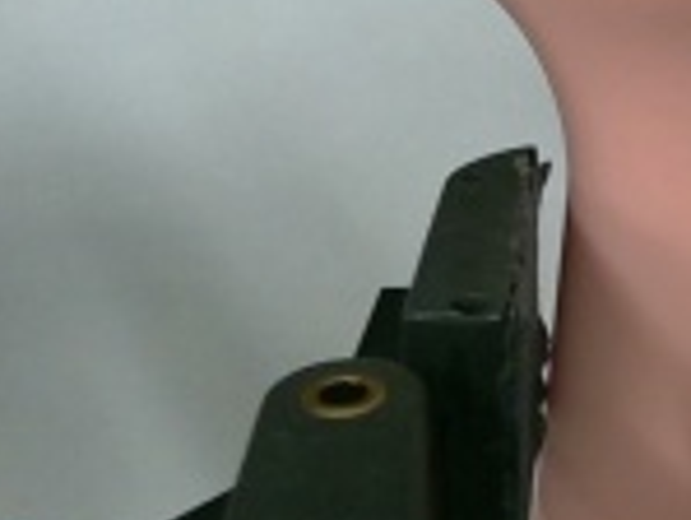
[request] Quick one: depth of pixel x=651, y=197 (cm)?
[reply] approx. 8 cm
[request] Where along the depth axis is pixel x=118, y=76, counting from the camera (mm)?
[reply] approx. 325 mm
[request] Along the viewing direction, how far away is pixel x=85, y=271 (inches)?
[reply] approx. 11 in
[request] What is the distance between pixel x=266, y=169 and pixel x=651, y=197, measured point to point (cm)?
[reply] approx. 21 cm
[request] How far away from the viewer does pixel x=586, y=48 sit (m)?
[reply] approx. 0.08 m
